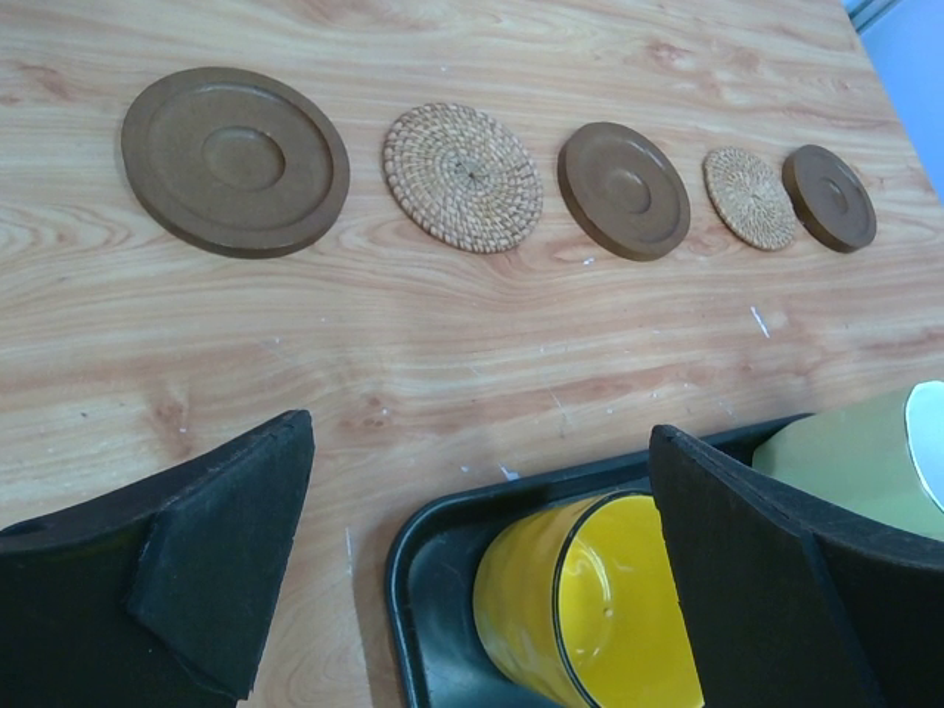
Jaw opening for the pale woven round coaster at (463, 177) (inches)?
around 4.2 inches
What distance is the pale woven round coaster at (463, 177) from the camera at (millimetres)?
around 358 millimetres
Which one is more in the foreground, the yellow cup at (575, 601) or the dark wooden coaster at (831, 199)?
the yellow cup
